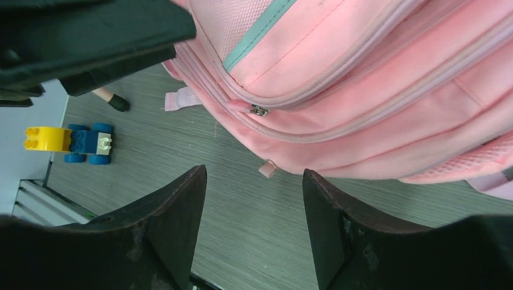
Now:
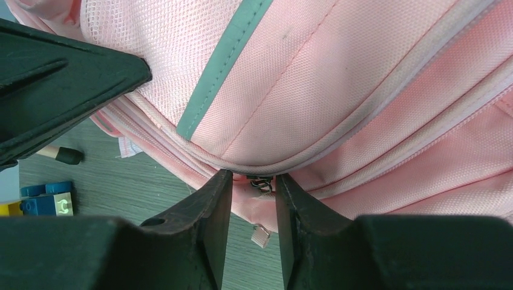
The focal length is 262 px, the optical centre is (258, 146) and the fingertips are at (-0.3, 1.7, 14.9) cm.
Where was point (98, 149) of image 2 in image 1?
[144, 102]
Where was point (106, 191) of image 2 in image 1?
[142, 137]
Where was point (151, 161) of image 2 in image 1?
[190, 115]
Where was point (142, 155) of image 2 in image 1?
[183, 110]
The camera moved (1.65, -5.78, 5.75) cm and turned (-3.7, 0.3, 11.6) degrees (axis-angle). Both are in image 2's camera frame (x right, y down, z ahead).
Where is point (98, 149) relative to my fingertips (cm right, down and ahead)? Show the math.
In image 1: (144, 102)
Lens distortion: small
Corrected for the turn = (144, 102) rotated by (3.7, -0.3, -11.6) degrees = (133, 109)
Disparity in y = 109 − 149 = -40 px
Pixels from centre = 109 − 146 = -37 px
Depth = (focal length × move down − pixels from centre × move ahead) / disparity = (262 × (-5.78) − (-37) × 5.75) / (-40) = (-1514.36 − (-212.75)) / (-40) = -1301.61 / (-40) = 32.5 cm
Right of the camera ≈ -20.0 cm
Down from the camera ≈ 0.4 cm
From the fingertips = (right, down, depth) − fingertips = (-20.0, 0.4, 32.5) − (-0.3, 1.7, 14.9) = (-19.7, -1.3, 17.6) cm
Would closing now pinch that exact spot? no
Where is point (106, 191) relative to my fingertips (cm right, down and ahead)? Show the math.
In image 1: (142, 137)
Lens distortion: small
Corrected for the turn = (142, 137) rotated by (3.7, -0.3, -11.6) degrees = (139, 144)
Disparity in y = 144 − 191 = -47 px
Pixels from centre = 144 − 146 = -2 px
Depth = (focal length × move down − pixels from centre × move ahead) / disparity = (262 × (-5.78) − (-2) × 5.75) / (-47) = (-1514.36 − (-11.5)) / (-47) = -1502.86 / (-47) = 32.0 cm
Right of the camera ≈ -18.8 cm
Down from the camera ≈ 5.6 cm
From the fingertips = (right, down, depth) − fingertips = (-18.8, 5.6, 32.0) − (-0.3, 1.7, 14.9) = (-18.5, 3.9, 17.1) cm
Would closing now pinch that exact spot? no
